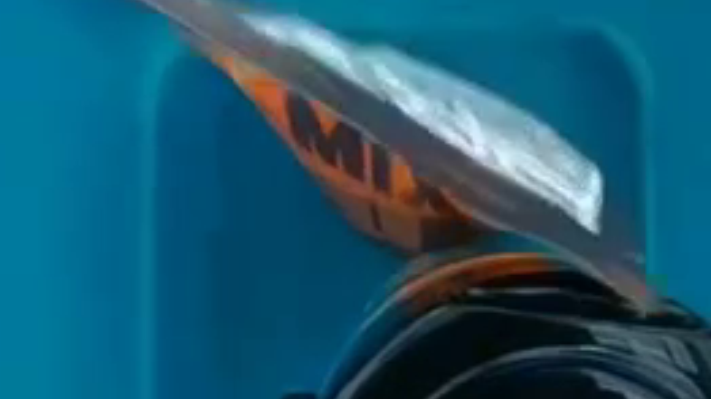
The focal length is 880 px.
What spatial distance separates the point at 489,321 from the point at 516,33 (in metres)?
0.125

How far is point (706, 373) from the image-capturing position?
0.230 feet

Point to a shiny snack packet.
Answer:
(373, 137)

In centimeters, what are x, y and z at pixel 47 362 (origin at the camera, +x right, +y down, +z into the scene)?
(-5.9, 3.2, 17.3)

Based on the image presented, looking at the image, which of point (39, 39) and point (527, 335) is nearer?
point (527, 335)

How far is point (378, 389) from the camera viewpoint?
0.239 ft

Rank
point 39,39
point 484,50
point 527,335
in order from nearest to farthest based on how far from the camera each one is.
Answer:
1. point 527,335
2. point 39,39
3. point 484,50

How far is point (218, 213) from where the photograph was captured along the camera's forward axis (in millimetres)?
197

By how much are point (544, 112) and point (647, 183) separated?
2.7cm

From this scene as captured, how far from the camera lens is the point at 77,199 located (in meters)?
0.183

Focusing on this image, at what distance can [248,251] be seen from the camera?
0.196 meters

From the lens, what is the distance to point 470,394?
71 millimetres

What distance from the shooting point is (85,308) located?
186 mm

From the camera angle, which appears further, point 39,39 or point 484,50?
point 484,50

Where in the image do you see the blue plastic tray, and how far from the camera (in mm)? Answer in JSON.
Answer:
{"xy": [74, 204], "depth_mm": 182}

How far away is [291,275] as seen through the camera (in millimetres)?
194

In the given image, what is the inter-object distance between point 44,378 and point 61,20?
0.222 feet

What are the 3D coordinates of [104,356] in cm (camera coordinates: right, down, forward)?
(-5.4, 3.4, 19.2)
